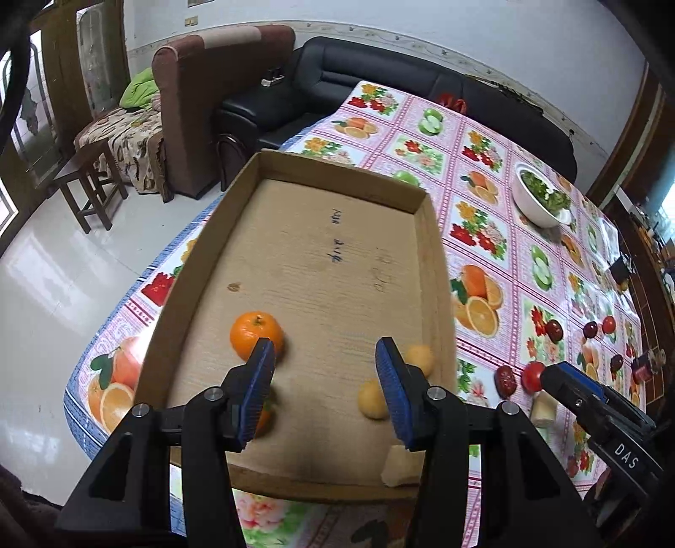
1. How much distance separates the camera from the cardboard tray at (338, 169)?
27.4 centimeters.
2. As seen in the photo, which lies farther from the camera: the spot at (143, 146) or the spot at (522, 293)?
The spot at (143, 146).
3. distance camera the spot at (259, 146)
111.0 centimeters.
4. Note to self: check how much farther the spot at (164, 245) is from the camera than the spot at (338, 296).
94.2 centimeters.
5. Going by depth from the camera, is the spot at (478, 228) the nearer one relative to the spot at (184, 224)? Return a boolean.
True
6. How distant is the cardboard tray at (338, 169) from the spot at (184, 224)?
126.1 centimeters.
